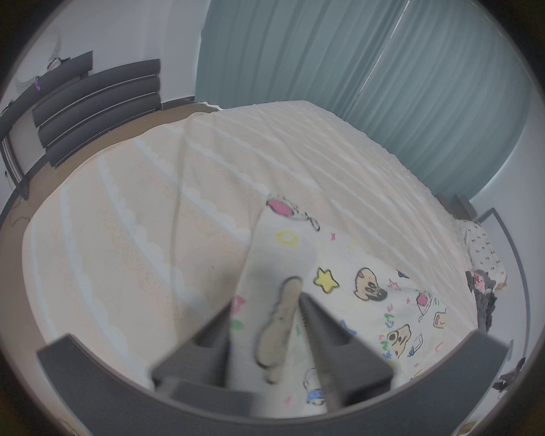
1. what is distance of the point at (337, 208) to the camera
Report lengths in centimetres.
23.1 centimetres.
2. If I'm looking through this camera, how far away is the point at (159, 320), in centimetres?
8.5 centimetres.
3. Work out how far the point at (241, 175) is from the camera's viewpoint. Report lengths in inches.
8.2 inches.
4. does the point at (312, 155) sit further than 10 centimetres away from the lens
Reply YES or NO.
YES.
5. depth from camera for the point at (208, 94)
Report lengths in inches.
52.0 inches.
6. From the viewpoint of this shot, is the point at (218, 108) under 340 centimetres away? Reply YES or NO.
YES.
